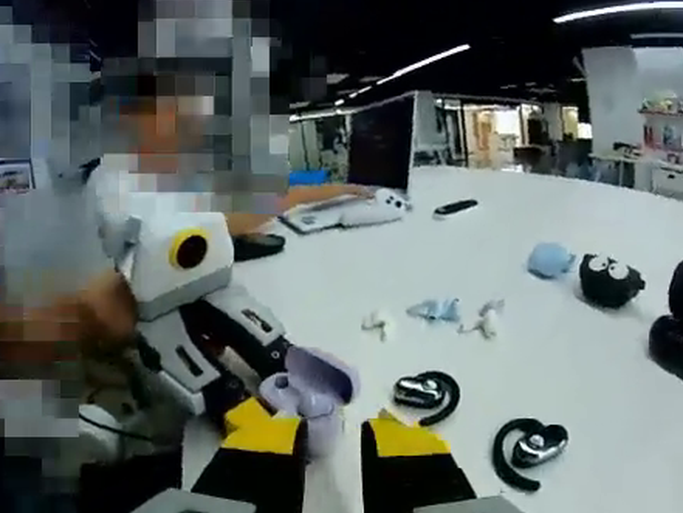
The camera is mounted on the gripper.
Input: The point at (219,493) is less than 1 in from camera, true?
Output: no
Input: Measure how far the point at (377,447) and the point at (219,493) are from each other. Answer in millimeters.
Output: 46 mm
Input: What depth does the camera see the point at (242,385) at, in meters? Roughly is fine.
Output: 0.18 m
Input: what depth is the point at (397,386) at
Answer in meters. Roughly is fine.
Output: 0.20 m
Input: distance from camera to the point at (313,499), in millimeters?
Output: 140 mm
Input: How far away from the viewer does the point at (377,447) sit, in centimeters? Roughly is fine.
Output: 8 cm
